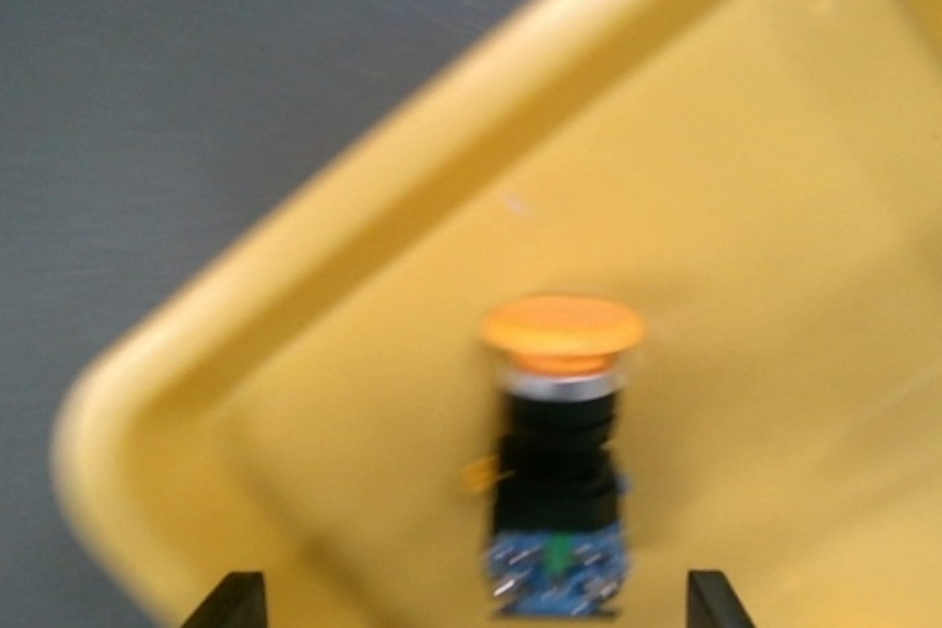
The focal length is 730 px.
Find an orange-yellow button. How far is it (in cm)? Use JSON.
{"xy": [552, 334], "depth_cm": 15.8}
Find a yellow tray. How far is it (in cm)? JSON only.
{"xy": [798, 122], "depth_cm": 18.3}
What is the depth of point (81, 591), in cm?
21.8
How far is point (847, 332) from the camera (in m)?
0.195
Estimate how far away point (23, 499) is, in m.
0.211
